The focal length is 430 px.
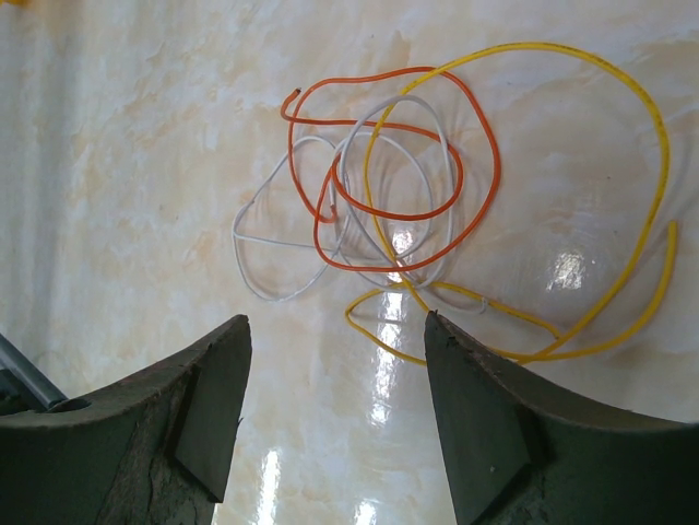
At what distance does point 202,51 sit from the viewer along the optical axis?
0.28 m

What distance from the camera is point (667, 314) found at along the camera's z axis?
0.12 m

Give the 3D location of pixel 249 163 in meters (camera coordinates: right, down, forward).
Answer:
(-0.057, -0.059, 0.244)

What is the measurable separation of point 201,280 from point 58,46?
1.156 ft

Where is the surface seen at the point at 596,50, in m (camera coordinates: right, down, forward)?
(0.080, -0.070, 0.137)

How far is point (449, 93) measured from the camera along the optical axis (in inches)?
6.63

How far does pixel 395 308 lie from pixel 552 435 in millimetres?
123

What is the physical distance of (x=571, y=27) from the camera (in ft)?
0.46

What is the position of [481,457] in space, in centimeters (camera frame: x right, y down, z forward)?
(2.8, 4.0, 9.0)

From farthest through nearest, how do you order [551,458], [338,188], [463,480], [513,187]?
[338,188] → [513,187] → [463,480] → [551,458]

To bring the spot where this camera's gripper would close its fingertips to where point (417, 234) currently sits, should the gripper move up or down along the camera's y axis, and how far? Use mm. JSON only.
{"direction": "up", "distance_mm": 33}

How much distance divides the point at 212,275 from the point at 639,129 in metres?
0.23

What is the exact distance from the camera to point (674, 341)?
0.406ft

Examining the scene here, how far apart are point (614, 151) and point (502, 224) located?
41 millimetres

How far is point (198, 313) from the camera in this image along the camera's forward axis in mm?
275

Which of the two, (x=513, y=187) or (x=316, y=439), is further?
(x=316, y=439)

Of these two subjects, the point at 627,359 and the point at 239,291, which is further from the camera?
the point at 239,291

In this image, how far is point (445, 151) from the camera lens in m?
0.17

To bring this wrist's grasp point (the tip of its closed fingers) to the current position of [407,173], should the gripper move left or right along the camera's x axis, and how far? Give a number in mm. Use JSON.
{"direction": "right", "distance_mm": 28}

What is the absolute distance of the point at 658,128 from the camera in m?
0.13

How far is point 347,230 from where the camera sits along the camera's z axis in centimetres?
19.9

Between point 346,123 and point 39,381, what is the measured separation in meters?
0.46

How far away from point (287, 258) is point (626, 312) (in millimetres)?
151

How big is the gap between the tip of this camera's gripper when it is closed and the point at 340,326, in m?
0.05

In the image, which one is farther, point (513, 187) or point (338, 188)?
point (338, 188)

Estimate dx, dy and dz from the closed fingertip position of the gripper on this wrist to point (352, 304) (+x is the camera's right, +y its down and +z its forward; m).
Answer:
(0.005, -0.003, 0.048)

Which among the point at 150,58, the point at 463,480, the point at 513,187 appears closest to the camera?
the point at 463,480
